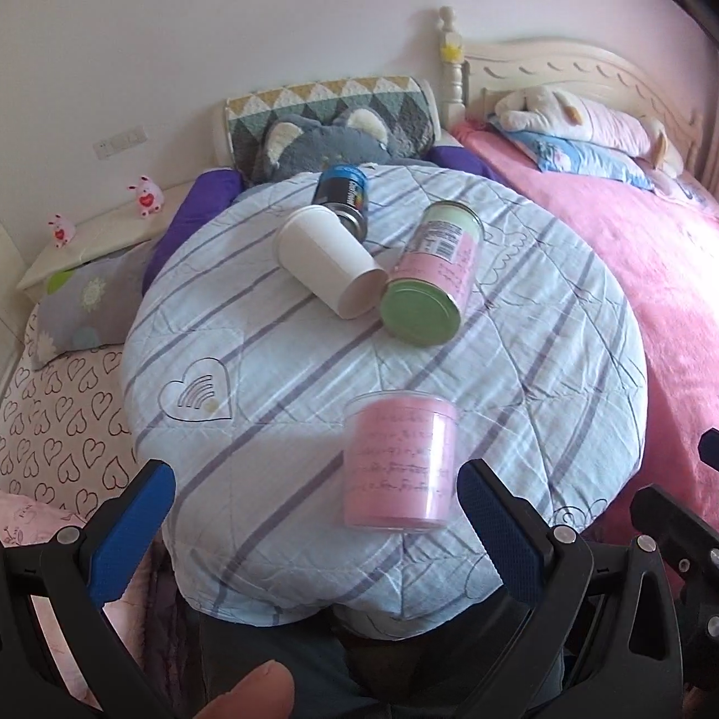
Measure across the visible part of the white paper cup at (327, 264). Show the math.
Actual size ≈ 5.9 cm
Edges: (306, 286), (355, 237)
Apparent size = √((355 - 306)² + (286 - 237)²) = 69 px
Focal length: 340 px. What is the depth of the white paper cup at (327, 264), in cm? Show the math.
Depth = focal length × actual size / apparent size = 340 × 5.9 / 69 = 29.1 cm
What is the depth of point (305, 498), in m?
0.205
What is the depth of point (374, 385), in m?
0.248
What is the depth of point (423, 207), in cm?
38.9
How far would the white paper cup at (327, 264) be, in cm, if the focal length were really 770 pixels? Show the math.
Depth = focal length × actual size / apparent size = 770 × 5.9 / 69 = 65.8 cm
